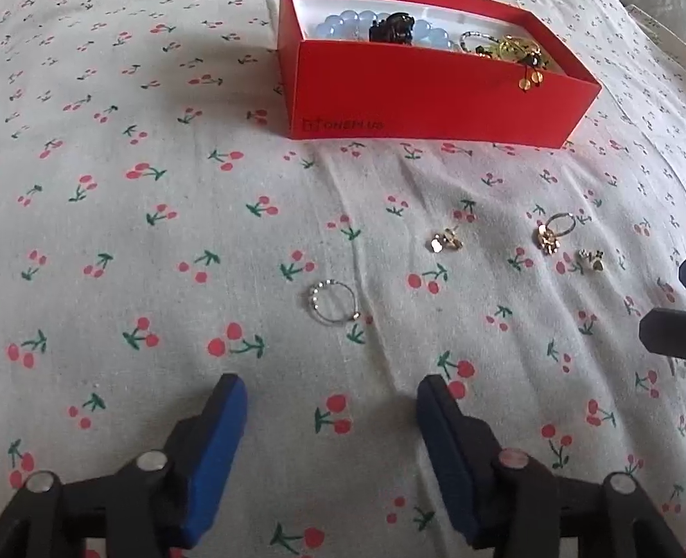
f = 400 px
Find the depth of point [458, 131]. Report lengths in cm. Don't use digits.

twenty centimetres

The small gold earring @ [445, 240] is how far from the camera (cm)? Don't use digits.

sixteen centimetres

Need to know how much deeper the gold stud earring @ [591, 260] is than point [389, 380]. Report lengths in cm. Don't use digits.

five centimetres

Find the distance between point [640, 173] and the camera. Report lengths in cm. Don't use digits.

twenty-two centimetres

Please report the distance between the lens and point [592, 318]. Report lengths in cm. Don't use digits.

fifteen centimetres

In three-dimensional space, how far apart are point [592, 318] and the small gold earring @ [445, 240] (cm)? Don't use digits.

eight centimetres

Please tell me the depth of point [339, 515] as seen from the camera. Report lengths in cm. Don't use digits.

ten centimetres

